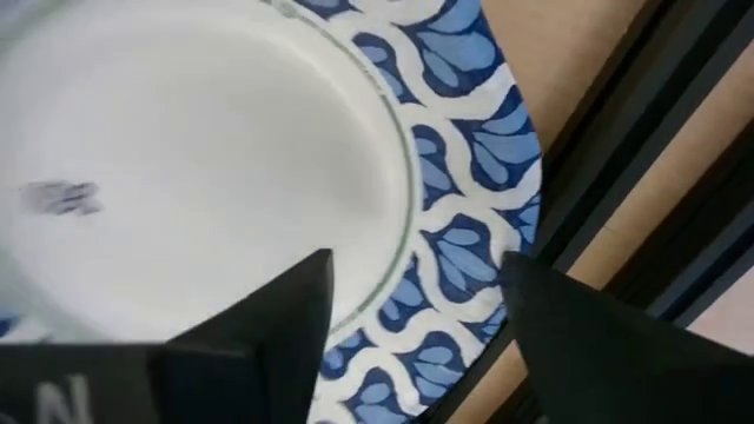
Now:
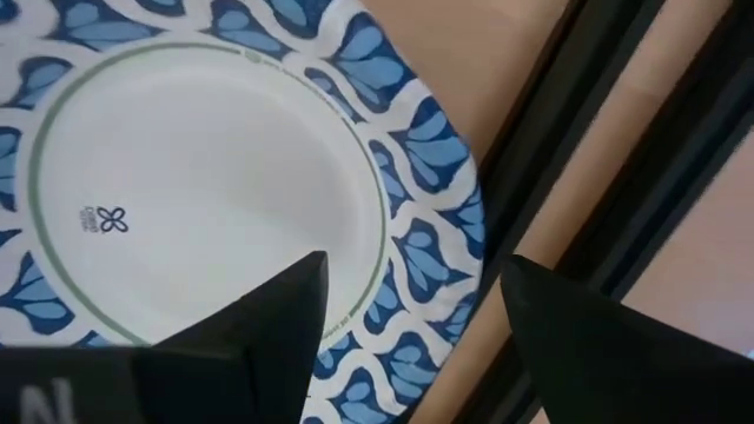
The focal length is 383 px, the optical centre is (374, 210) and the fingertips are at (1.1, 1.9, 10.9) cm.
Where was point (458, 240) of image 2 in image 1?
[511, 241]
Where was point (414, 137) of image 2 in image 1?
[490, 129]
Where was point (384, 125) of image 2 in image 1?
[449, 111]
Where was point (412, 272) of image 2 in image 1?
[446, 270]
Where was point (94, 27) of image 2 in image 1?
out of view
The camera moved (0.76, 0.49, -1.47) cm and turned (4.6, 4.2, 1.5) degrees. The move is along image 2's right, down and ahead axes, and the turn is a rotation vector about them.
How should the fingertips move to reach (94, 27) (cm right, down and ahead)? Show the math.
Same point in image 1: out of view, so can't triangulate
Depth ≈ 11.6 cm
Right of the camera = (x - centre x) * depth / focal length = (94 - 374) * 11.6 / 383 = -8.5 cm
Down from the camera = (y - centre y) * depth / focal length = (27 - 210) * 11.6 / 383 = -5.5 cm
From the fingertips = (right, down, depth) - fingertips = (-8.5, -5.5, 11.6) - (1.1, 1.9, 10.9) = (-9.6, -7.4, 0.7) cm
Between the fingers? no
